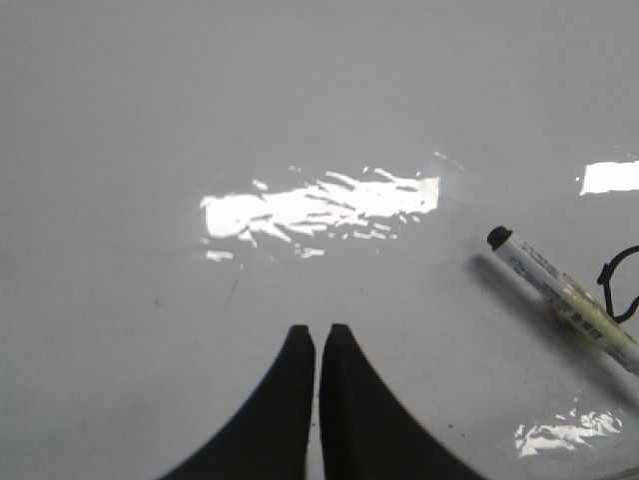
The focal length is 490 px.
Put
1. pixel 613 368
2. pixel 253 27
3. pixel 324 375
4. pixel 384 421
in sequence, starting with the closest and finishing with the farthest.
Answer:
1. pixel 384 421
2. pixel 324 375
3. pixel 613 368
4. pixel 253 27

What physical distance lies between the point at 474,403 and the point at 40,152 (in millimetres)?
276

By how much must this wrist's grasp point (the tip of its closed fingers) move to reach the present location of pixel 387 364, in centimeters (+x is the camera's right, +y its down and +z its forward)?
(3.7, 4.6, 15.3)

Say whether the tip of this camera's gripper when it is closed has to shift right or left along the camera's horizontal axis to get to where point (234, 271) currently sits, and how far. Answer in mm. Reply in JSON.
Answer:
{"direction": "left", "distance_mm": 47}

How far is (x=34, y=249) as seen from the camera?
9.99 inches

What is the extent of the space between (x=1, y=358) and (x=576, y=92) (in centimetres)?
42.1

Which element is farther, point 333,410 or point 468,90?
point 468,90

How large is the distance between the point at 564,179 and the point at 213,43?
0.26m

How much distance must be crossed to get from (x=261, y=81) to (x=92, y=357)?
0.20 meters

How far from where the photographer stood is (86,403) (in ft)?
0.76

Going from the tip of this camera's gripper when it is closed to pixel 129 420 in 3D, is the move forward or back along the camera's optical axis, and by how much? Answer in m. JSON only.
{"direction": "forward", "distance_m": 0.115}

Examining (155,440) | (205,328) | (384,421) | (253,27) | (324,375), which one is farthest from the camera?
(253,27)

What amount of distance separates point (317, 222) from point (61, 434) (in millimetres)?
165

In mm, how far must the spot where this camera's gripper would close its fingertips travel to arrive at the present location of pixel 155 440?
153

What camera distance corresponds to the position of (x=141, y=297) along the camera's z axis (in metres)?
0.26

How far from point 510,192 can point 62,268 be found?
0.914 feet

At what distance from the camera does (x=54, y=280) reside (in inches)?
9.83

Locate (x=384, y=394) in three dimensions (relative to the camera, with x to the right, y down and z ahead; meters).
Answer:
(0.011, 0.029, 0.083)

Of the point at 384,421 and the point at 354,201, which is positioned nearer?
the point at 384,421

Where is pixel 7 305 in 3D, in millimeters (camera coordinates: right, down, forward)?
(-151, 41, 240)

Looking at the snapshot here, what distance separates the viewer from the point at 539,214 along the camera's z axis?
336mm

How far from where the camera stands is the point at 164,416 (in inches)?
9.26

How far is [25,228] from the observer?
0.843 feet

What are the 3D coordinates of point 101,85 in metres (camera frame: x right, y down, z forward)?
(-0.132, -0.081, 0.300)

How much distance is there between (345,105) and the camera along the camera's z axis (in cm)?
33.7

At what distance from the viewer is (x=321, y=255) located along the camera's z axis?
0.943 feet

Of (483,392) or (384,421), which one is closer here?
(384,421)
